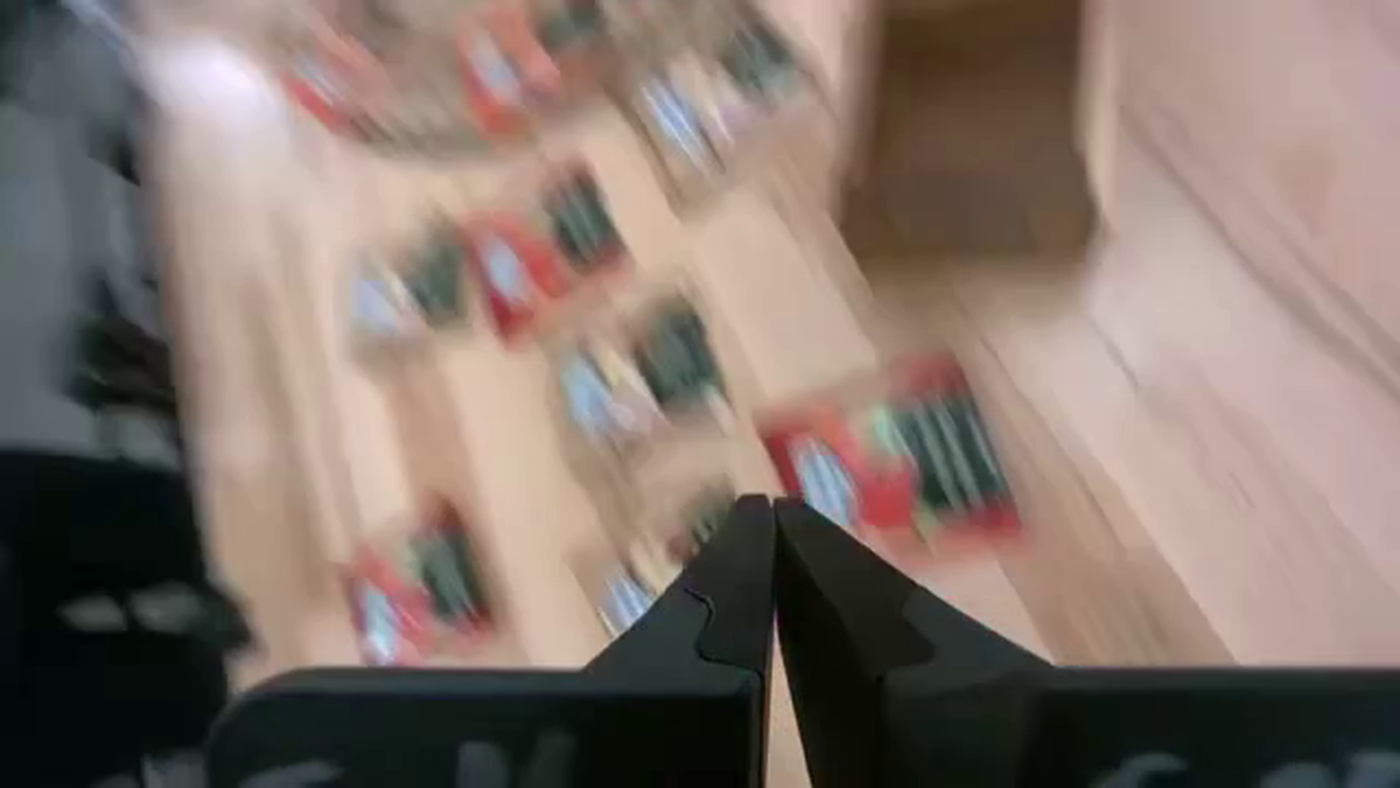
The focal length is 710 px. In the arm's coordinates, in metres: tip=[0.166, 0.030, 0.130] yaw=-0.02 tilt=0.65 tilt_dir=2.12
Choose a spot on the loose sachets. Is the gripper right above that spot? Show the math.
Loose sachets: at (897, 456)
Where the gripper would land: (899, 522)
Gap right in the image ≈ 0.001 m
Gap up in the image ≈ 0.022 m
Image right, in the arm's axes = (cos(yaw), sin(yaw)) = (cos(-0.02), sin(-0.02)) = (1.000, -0.020)
Image up, in the arm's axes = (-sin(yaw), cos(yaw)) = (0.020, 1.000)
Move = gap right × image right + gap up × image up = 0.001 × (1.000, -0.020) + 0.022 × (0.020, 1.000) = (0.001, 0.022) m
Target = tip + move = (0.166, 0.030) + (0.001, 0.022) = (0.167, 0.052) m
Distance to move = √(0.001² + 0.022²) = 0.022 m
Lined up (within 0.02 m)? 0.022 ≥ 0.02, so no
